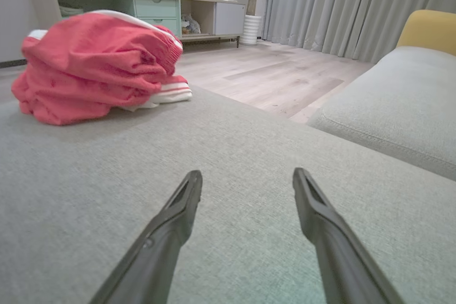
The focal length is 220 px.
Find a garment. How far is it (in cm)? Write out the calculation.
Position in the image: (103, 58)
Edge pixels: (85, 13), (106, 114)
Size in pixels = sqrt((106 - 85)**2 + (114 - 13)**2) = 103 px
Actual size ~ 12.0 cm
Distance from the camera = focal length * actual size / size in pixels = 220 * 12.0 / 103 = 25.6 cm
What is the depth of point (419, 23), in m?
2.003
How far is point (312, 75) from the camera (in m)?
2.140
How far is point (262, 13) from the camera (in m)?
3.493
